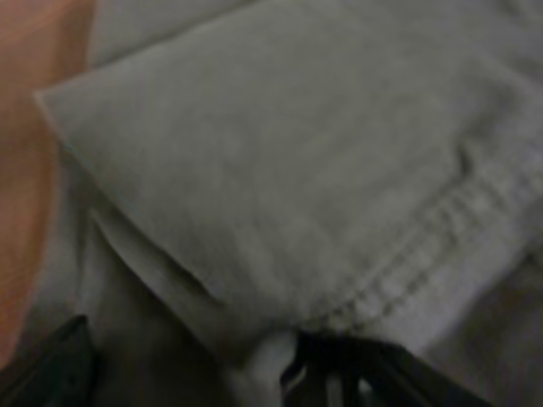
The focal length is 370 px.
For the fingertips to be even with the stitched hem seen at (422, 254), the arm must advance 0.8 in.
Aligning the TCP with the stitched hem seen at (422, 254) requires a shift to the right.
